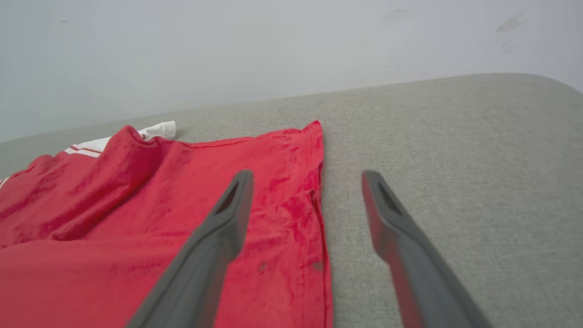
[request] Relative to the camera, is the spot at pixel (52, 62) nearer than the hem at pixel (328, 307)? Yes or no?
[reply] No.
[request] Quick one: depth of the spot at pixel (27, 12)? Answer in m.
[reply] 0.546 m.
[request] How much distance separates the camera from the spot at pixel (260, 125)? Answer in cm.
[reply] 35.4 cm.
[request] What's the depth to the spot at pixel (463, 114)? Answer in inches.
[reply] 11.7 in.
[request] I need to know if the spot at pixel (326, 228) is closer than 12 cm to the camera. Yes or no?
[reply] No.
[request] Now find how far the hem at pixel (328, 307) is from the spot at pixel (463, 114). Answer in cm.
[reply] 26.1 cm.
